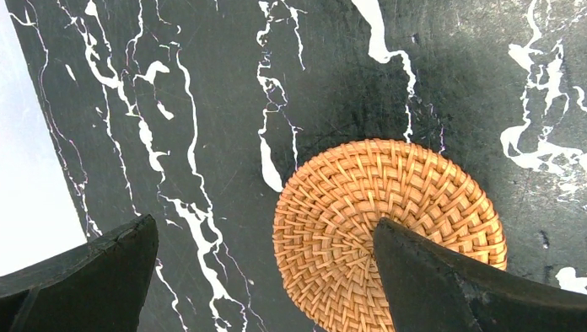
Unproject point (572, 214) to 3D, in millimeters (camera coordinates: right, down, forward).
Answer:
(99, 17, 134)

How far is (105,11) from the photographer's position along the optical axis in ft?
0.605

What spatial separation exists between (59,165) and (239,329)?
154 millimetres

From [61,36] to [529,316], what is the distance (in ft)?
0.785

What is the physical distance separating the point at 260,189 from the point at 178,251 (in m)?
0.070

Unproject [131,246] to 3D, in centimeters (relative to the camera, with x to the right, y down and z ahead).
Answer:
(-5.4, 2.7, 11.6)

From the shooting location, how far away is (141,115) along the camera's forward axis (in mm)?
192

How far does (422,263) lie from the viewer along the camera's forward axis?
105 millimetres

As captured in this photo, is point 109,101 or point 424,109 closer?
point 424,109

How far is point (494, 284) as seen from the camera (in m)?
0.081

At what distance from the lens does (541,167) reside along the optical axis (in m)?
0.134

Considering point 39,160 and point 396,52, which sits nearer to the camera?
point 396,52

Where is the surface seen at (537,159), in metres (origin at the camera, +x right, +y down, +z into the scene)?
(0.086, -0.002, 0.133)

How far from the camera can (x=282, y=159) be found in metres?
0.169

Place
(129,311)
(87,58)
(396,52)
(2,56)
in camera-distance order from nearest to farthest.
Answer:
1. (129,311)
2. (396,52)
3. (87,58)
4. (2,56)

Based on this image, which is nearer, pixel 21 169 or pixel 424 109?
pixel 424 109

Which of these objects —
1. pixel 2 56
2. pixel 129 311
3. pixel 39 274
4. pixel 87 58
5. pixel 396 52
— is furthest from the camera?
pixel 2 56

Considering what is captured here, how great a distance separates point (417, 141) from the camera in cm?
14.6

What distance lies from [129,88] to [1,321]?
0.502 ft

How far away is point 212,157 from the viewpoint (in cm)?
18.2

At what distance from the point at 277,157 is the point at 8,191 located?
19.2 cm

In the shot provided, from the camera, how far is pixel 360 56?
0.146m

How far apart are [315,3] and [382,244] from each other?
9.8 centimetres
